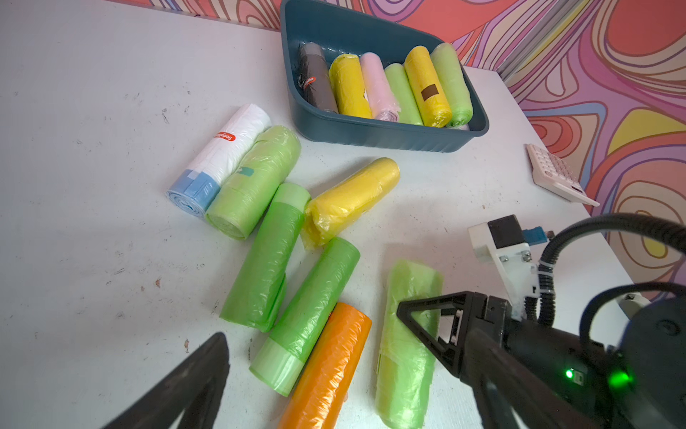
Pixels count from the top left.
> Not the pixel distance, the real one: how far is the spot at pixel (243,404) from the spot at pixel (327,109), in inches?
They're about 13.2 inches apart.
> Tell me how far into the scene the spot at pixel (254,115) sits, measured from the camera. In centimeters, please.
Its depth is about 30.6 centimeters.
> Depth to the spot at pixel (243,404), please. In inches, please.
It's roughly 8.6 inches from the lens.
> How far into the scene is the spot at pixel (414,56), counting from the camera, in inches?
The spot at pixel (414,56) sits about 16.2 inches away.
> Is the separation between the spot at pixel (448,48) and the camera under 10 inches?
no
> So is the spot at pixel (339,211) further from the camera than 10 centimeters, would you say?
yes
